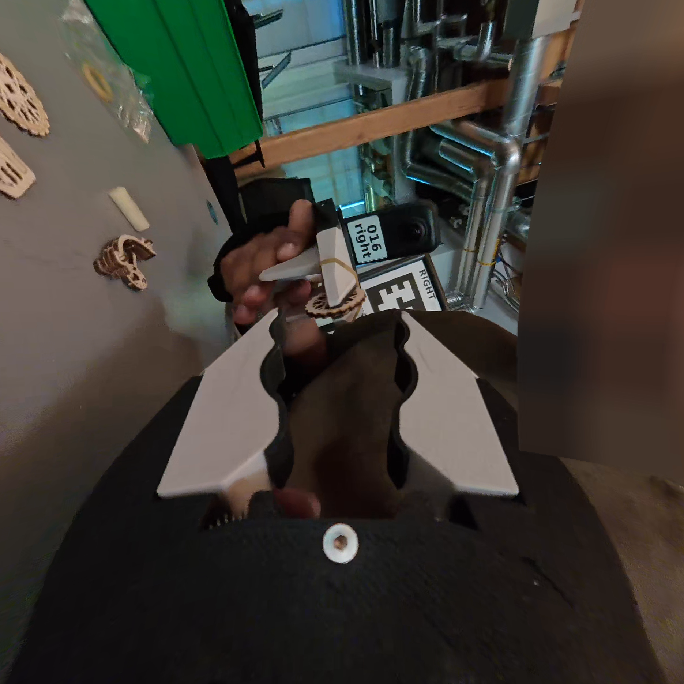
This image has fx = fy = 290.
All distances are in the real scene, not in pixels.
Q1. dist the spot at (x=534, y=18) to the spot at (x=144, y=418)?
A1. 289 cm

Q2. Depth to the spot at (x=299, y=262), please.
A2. 19 cm

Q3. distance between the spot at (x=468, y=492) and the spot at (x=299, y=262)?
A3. 16 cm

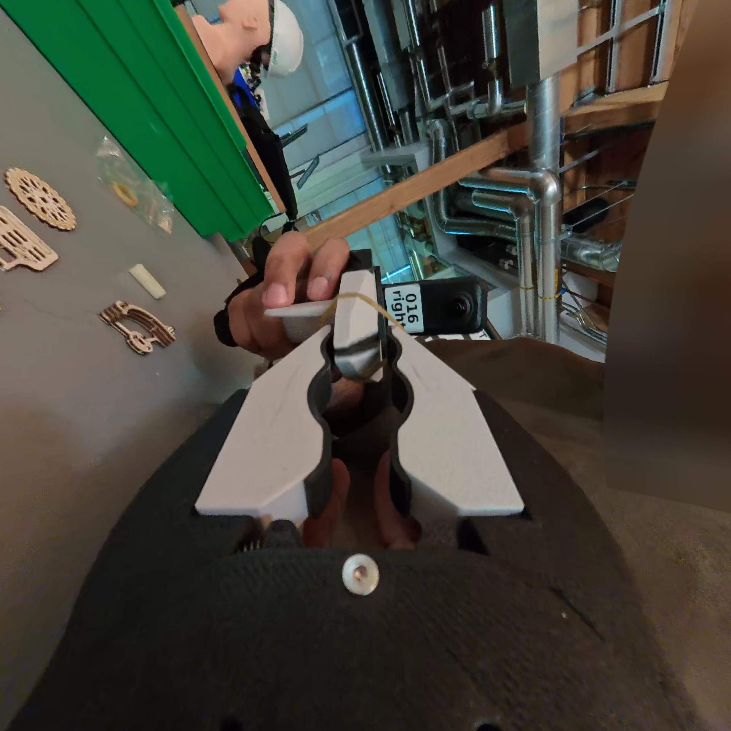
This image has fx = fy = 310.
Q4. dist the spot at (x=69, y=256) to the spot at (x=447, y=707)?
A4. 25 cm

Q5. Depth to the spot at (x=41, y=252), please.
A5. 16 cm

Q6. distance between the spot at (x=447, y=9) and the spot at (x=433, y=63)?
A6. 43 cm

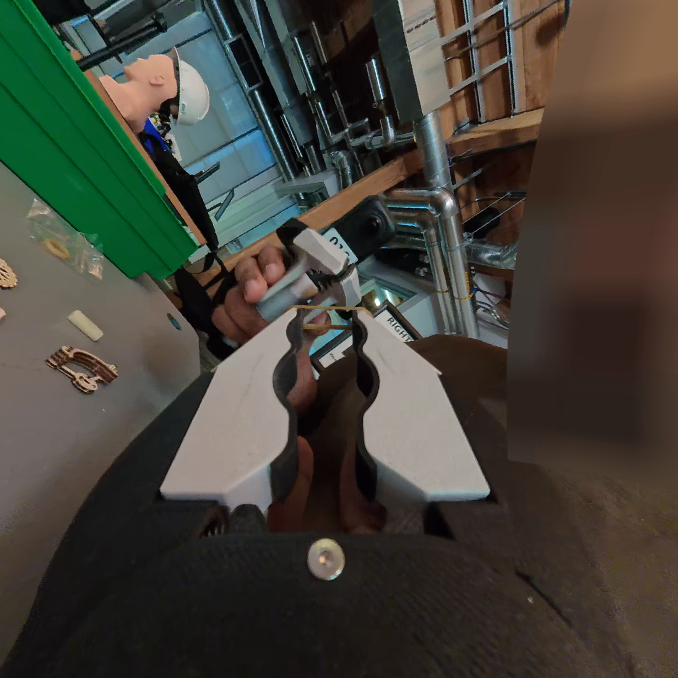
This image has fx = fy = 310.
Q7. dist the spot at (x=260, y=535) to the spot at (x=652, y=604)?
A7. 23 cm

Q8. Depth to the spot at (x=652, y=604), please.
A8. 16 cm

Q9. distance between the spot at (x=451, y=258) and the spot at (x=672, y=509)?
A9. 279 cm

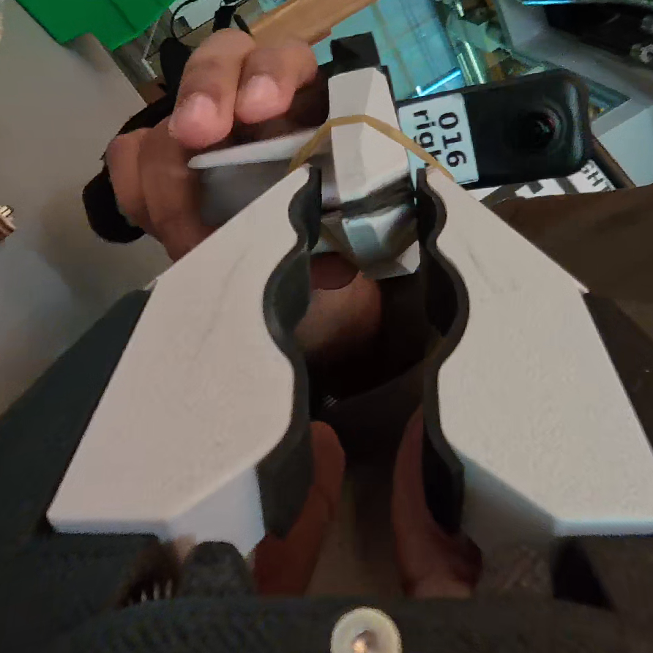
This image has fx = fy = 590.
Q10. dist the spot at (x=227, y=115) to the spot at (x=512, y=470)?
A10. 13 cm

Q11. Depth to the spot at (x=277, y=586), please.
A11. 20 cm

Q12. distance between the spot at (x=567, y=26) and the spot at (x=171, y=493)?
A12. 476 cm

